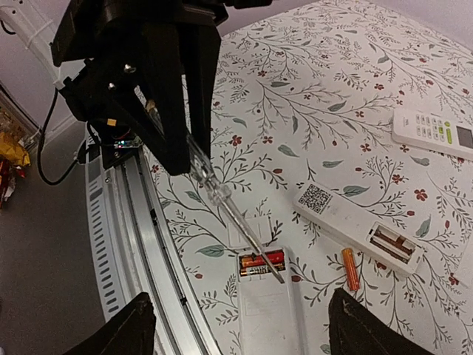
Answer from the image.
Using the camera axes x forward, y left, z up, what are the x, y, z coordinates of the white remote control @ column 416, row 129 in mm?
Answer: (269, -234, 61)
